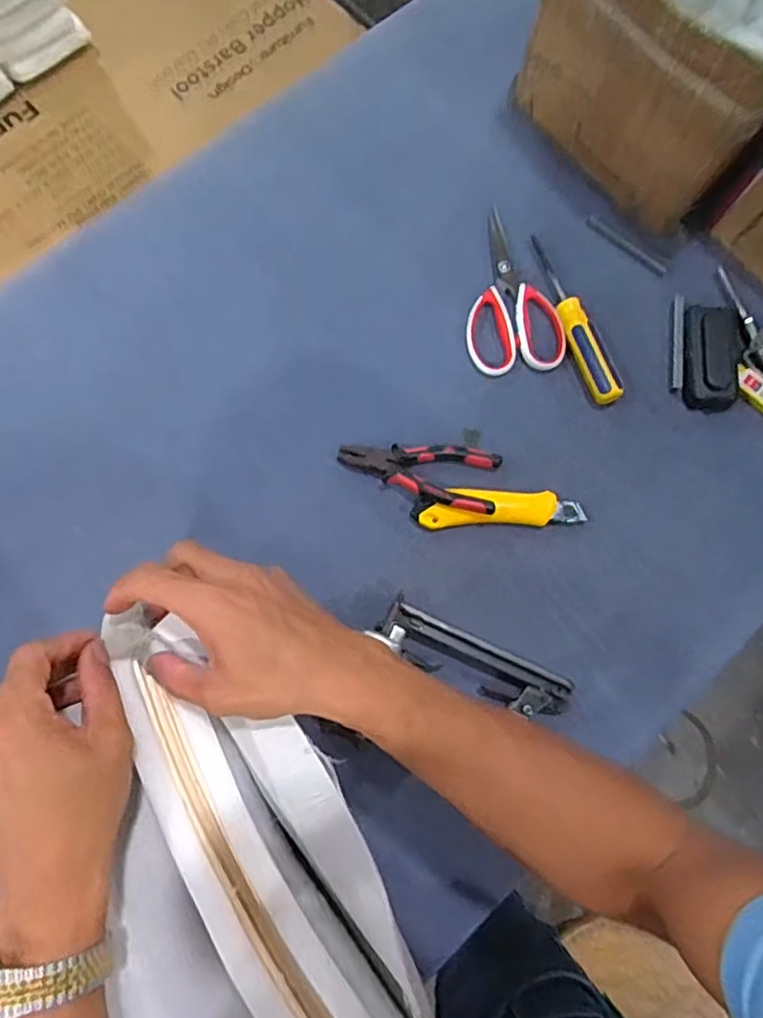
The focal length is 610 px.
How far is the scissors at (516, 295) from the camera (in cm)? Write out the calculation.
Opposite edges: (487, 223), (566, 356)
Actual size parallel to the image plane ≈ 16.3 cm
Size in the image = sqrt((566 - 487)^2 + (356 - 223)^2) = 155 px
Depth = focal length * actual size / size in the image = 610 * 16.3 / 155 = 64.1 cm
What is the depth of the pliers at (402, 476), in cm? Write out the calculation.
Opposite edges: (346, 445), (490, 470)
Actual size parallel to the image plane ≈ 14.0 cm
Size in the image = sqrt((490 - 346)^2 + (470 - 445)^2) = 146 px
Depth = focal length * actual size / size in the image = 610 * 14.0 / 146 = 58.5 cm
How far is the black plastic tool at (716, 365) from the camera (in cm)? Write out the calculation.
Opposite edges: (714, 306), (711, 413)
Actual size parallel to the image plane ≈ 11.0 cm
Size in the image = sqrt((714 - 711)^2 + (413 - 306)^2) = 107 px
Depth = focal length * actual size / size in the image = 610 * 11.0 / 107 = 62.7 cm
